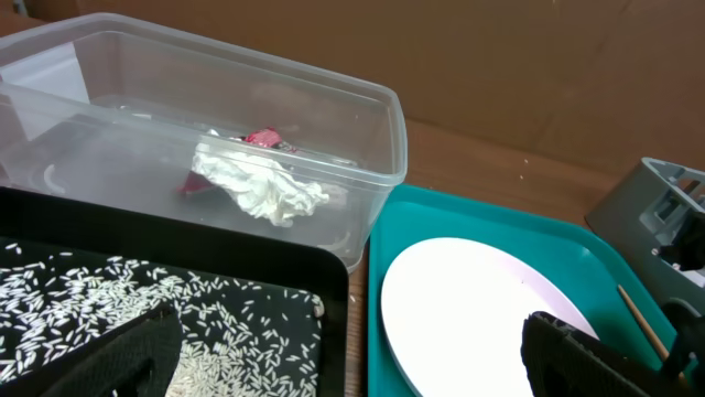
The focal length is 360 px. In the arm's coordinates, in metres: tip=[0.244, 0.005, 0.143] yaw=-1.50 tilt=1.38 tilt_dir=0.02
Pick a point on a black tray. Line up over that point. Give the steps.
Black tray: at (50, 220)
Where the gripper would land: below the picture
Offset right in the picture ≈ -0.183 m
Offset up in the picture ≈ 0.132 m
Picture right, in the arm's axes = (cos(yaw), sin(yaw)) = (cos(-1.50), sin(-1.50)) = (0.071, -0.997)
Picture up, in the arm's axes = (-sin(yaw), cos(yaw)) = (0.997, 0.071)
Move = offset right × picture right + offset up × picture up = -0.183 × (0.071, -0.997) + 0.132 × (0.997, 0.071) = (0.119, 0.192) m
New position = tip + move = (0.244, 0.005) + (0.119, 0.192) = (0.363, 0.197) m
Distance to move = √(0.119² + 0.192²) = 0.226 m
Lined up before moving (within 0.02 m)? 0.226 ≥ 0.02, so no
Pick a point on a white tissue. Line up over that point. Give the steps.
White tissue: at (275, 197)
Where the gripper would land: below the picture
Offset right in the picture ≈ -0.035 m
Offset up in the picture ≈ 0.162 m
Picture right, in the arm's axes = (cos(yaw), sin(yaw)) = (cos(-1.50), sin(-1.50)) = (0.071, -0.997)
Picture up, in the arm's axes = (-sin(yaw), cos(yaw)) = (0.997, 0.071)
Move = offset right × picture right + offset up × picture up = -0.035 × (0.071, -0.997) + 0.162 × (0.997, 0.071) = (0.159, 0.046) m
New position = tip + move = (0.244, 0.005) + (0.159, 0.046) = (0.403, 0.051) m
Distance to move = √(0.159² + 0.046²) = 0.166 m
Lined up before moving (within 0.02 m)? 0.166 ≥ 0.02, so no
